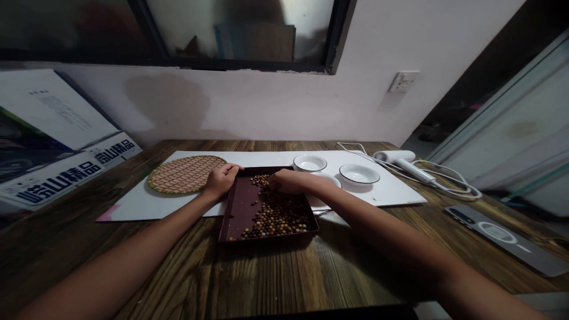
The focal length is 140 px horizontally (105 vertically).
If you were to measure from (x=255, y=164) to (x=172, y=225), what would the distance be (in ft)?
1.032

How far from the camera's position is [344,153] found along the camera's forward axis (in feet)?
1.969

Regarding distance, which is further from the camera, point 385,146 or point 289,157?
point 385,146

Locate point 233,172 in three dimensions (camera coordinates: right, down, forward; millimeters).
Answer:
(-132, 40, 363)

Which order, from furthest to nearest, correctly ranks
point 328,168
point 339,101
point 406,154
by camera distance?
point 339,101 → point 406,154 → point 328,168

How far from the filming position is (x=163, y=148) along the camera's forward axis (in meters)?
0.611

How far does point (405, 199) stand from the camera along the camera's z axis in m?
0.383

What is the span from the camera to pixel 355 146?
71.2 centimetres

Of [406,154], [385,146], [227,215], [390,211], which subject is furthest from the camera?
[385,146]

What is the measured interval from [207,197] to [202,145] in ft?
1.501

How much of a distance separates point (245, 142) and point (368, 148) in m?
0.624

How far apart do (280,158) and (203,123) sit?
42.5 centimetres

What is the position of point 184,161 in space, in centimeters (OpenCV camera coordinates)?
(-35.0, 0.3, 49.0)

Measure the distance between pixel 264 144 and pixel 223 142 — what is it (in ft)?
0.673

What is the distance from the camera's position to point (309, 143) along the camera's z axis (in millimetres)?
723

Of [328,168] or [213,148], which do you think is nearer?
[328,168]

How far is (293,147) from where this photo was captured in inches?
26.64

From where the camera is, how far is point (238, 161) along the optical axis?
53.6cm

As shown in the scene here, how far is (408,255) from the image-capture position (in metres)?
0.207

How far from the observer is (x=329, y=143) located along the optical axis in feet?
2.420

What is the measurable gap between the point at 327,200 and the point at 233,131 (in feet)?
1.982

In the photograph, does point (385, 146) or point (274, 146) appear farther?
point (385, 146)

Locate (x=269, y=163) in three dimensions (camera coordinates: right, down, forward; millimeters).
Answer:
(-53, 17, 533)
